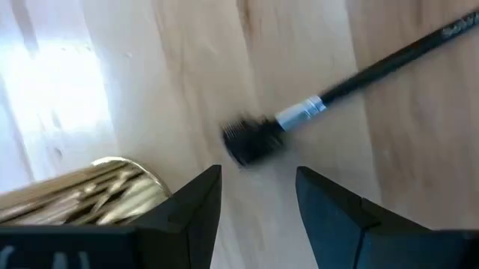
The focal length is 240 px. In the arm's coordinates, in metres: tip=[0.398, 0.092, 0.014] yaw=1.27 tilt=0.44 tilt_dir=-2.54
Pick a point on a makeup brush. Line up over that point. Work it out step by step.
Makeup brush: pixel (251, 134)
Where the gripper would land: (265, 177)
Gap right in the image ≈ -0.006 m
Gap up in the image ≈ 0.019 m
Image right, in the arm's axes = (cos(yaw), sin(yaw)) = (cos(1.27), sin(1.27)) = (0.296, 0.955)
Image up, in the arm's axes = (-sin(yaw), cos(yaw)) = (-0.955, 0.296)
Move = gap right × image right + gap up × image up = -0.006 × (0.296, 0.955) + 0.019 × (-0.955, 0.296) = (-0.020, 0.000) m
New position = tip + move = (0.398, 0.092) + (-0.020, 0.000) = (0.378, 0.092) m
Distance to move = √((-0.020)² + 0.000²) = 0.02000 m
Lined up before moving (within 0.02 m)? 0.02000 ≥ 0.02, so no
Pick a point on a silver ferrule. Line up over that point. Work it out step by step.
Silver ferrule: pixel (300, 113)
Where the gripper would land: (265, 177)
Gap right in the image ≈ 0.015 m
Gap up in the image ≈ 0.029 m
Image right, in the arm's axes = (cos(yaw), sin(yaw)) = (cos(1.27), sin(1.27)) = (0.296, 0.955)
Image up, in the arm's axes = (-sin(yaw), cos(yaw)) = (-0.955, 0.296)
Move = gap right × image right + gap up × image up = 0.015 × (0.296, 0.955) + 0.029 × (-0.955, 0.296) = (-0.023, 0.023) m
New position = tip + move = (0.398, 0.092) + (-0.023, 0.023) = (0.375, 0.115) m
Distance to move = √((-0.023)² + 0.023²) = 0.033 m
Lined up before moving (within 0.02 m)? 0.033 ≥ 0.02, so no
